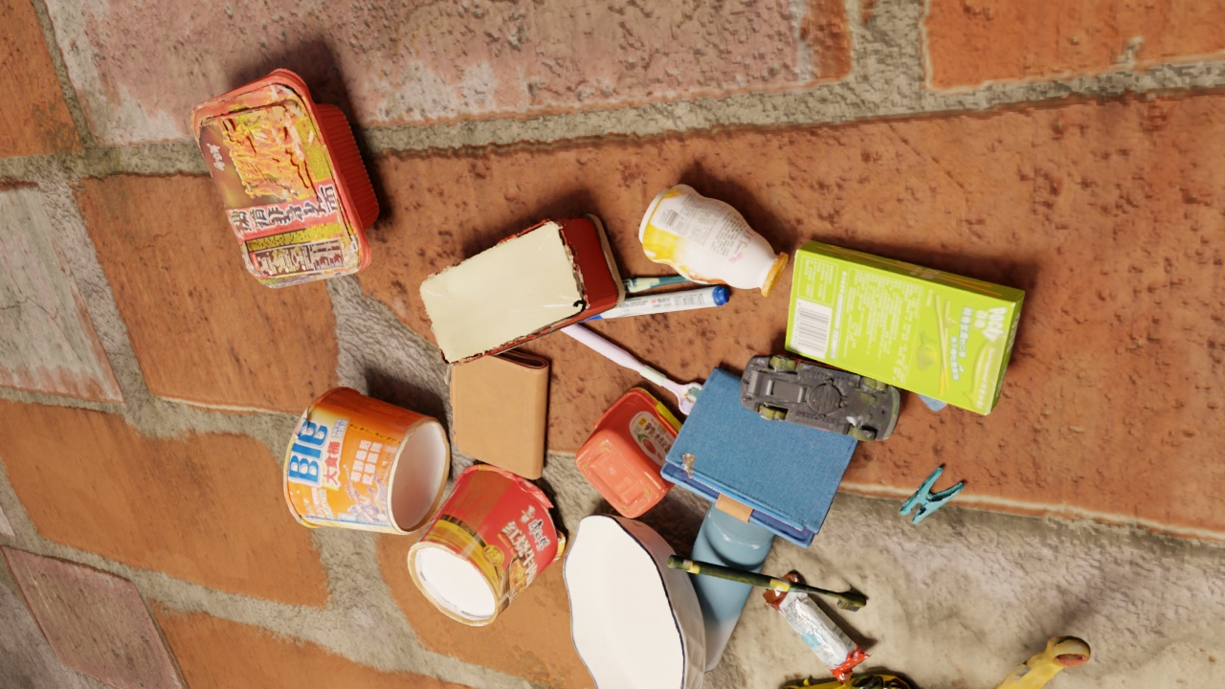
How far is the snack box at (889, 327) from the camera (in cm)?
62.4
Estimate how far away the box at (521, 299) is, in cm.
74.7
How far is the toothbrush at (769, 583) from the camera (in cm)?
74.6
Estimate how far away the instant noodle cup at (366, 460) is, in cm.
90.5
